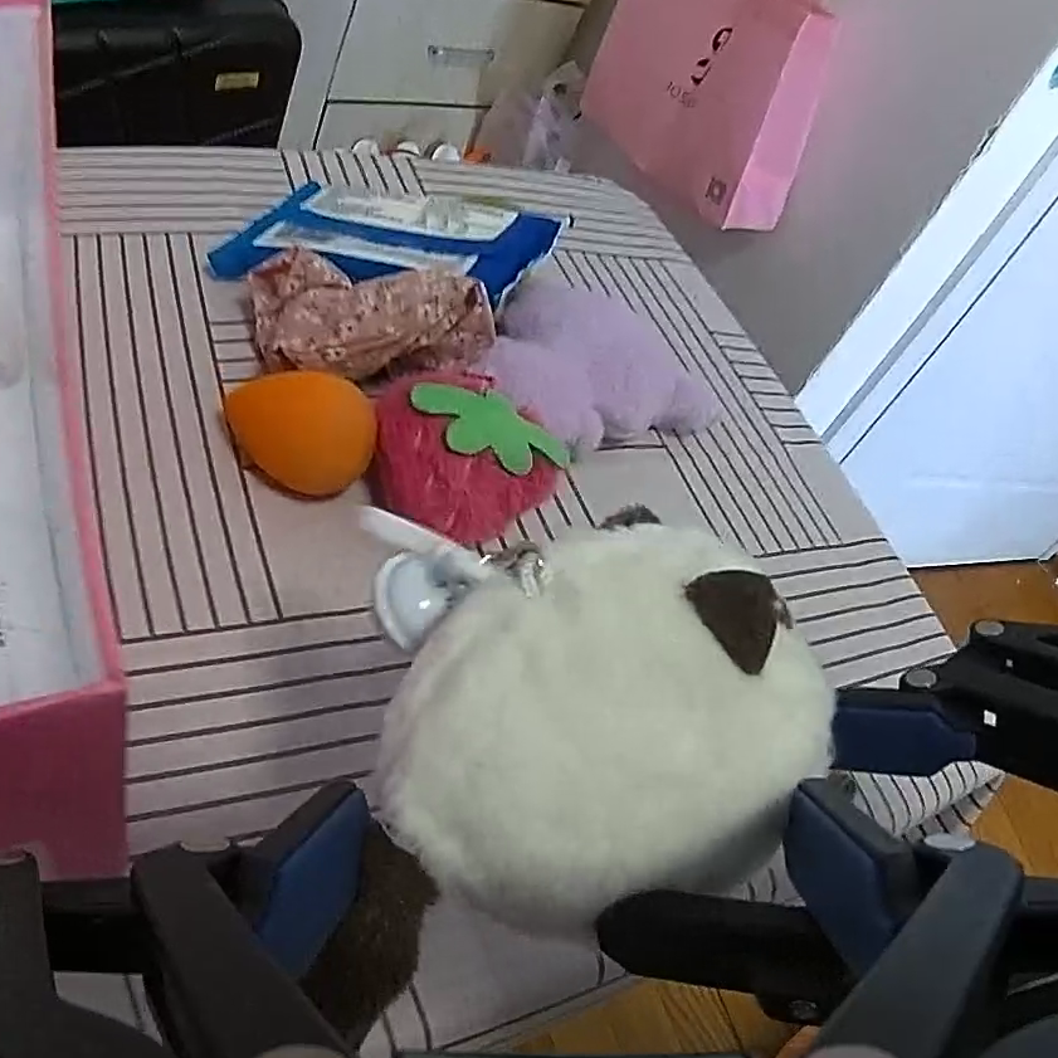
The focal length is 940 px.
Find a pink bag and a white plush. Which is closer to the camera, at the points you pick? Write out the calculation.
Pink bag: at (707, 67), depth ≈ 91.0 cm
White plush: at (575, 744), depth ≈ 14.6 cm
Depths: 14.6 < 91.0
Answer: white plush
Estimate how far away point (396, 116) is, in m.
1.175
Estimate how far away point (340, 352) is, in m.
0.301
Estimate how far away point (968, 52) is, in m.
0.724
